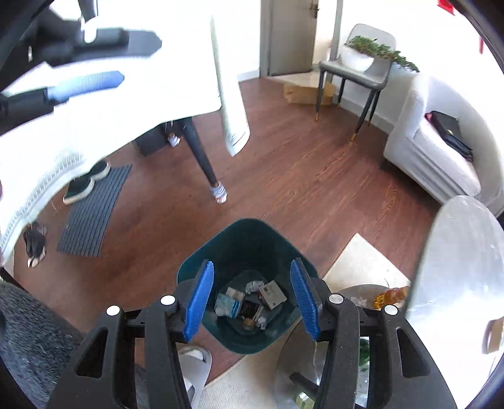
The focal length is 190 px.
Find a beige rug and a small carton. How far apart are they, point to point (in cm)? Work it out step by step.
Beige rug: pixel (362, 267), depth ≈ 60.9 cm
Small carton: pixel (272, 294), depth ≈ 53.6 cm
Difference in the image plane ≈ 34.9 cm
Depth difference = 60.9 - 53.6 = 7.3 cm
Straight-line distance = sqrt(difference in the image plane^2 + depth difference^2) = sqrt(34.9^2 + 7.3^2) = 35.7 cm
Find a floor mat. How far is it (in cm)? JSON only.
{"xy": [91, 211], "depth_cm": 75.7}
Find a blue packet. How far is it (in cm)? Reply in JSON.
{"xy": [227, 307], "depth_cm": 49.1}
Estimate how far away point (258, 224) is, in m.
0.406
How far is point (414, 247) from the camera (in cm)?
64.2
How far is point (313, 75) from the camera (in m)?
1.994
